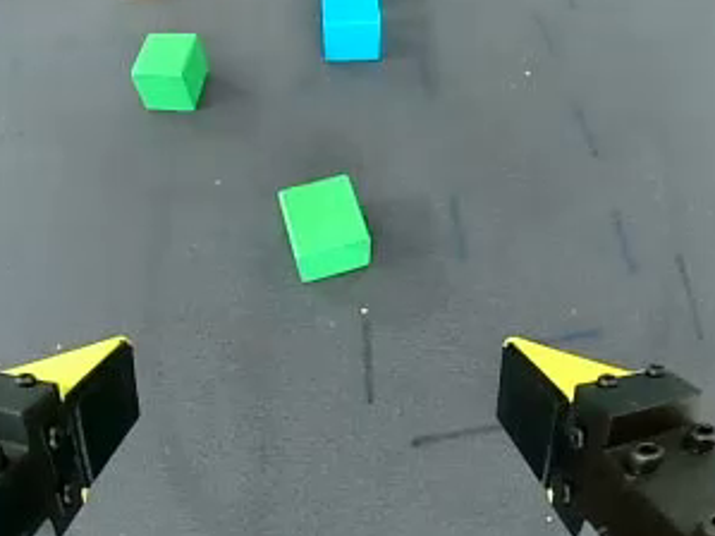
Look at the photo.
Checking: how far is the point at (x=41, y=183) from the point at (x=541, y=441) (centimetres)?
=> Approximately 26.2 cm.
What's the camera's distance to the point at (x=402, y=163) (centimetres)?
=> Approximately 23.9 cm.
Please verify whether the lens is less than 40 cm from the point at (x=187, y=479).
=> Yes.
